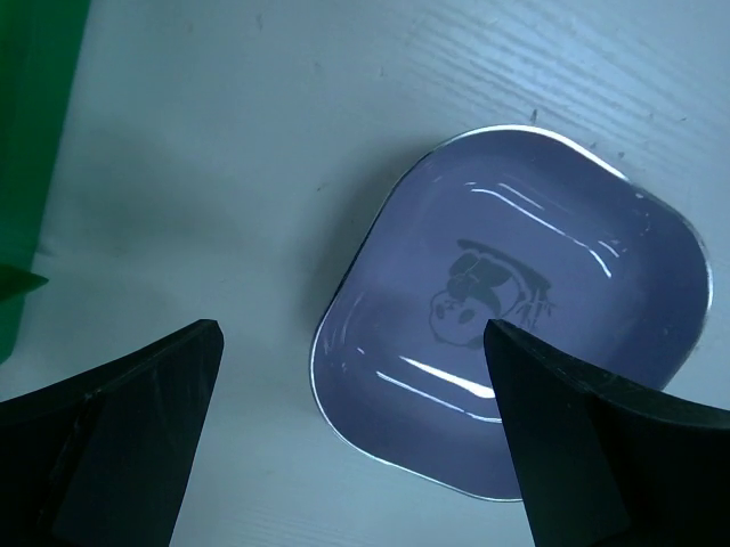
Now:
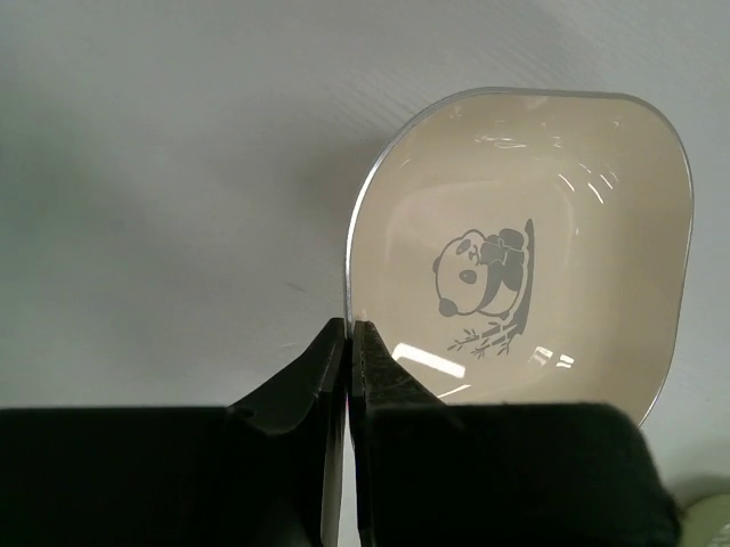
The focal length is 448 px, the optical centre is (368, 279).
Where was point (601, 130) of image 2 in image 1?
out of view
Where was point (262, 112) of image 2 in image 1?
out of view
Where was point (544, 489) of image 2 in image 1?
on the gripper
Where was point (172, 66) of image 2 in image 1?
out of view
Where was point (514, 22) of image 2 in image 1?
out of view
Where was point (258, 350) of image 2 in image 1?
out of view
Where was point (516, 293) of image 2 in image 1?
out of view
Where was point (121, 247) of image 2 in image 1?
out of view
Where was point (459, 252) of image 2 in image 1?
out of view
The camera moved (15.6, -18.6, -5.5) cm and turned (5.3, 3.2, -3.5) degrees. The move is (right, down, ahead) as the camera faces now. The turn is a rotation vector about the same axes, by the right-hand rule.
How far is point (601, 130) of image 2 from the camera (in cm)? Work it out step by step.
Same point in image 1: out of view, so can't triangulate
Depth by eye ≈ 14.7 cm
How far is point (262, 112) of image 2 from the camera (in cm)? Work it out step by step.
Same point in image 1: out of view, so can't triangulate
Depth by eye ≈ 20.4 cm
